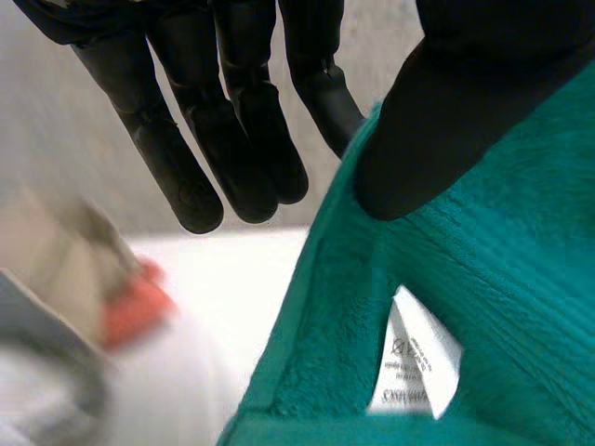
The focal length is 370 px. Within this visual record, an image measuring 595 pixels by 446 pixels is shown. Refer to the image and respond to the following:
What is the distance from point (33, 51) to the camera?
0.509 meters

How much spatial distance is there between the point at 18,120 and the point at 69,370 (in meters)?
0.452

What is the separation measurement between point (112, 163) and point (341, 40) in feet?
1.429

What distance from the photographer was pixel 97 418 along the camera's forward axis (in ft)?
0.781

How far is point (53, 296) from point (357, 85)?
0.577 meters

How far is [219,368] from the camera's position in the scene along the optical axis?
0.953ft

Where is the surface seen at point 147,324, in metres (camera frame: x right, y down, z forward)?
(-0.137, 0.089, 0.329)

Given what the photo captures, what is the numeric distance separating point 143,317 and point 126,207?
1.126 feet

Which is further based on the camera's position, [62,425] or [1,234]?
[1,234]

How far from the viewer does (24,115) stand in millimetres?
527

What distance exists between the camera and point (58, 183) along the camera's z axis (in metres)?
0.565

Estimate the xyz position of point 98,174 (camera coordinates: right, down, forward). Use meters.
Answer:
(-0.320, -0.083, 0.578)

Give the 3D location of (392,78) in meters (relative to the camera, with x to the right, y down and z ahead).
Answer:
(0.177, -0.277, 0.681)

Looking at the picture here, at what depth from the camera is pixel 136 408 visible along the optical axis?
0.816 feet

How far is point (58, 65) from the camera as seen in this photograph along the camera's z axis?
522 mm

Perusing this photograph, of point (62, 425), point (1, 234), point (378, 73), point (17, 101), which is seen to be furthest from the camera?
point (378, 73)

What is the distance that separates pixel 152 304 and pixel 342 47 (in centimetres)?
53.4

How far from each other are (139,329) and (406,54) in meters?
0.641

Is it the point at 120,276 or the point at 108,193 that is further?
the point at 108,193

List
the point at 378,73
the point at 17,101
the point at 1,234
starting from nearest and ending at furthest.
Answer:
1. the point at 1,234
2. the point at 17,101
3. the point at 378,73

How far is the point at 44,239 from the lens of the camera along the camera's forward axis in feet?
1.007

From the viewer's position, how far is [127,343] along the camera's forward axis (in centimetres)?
31.4

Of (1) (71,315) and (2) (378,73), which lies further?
(2) (378,73)
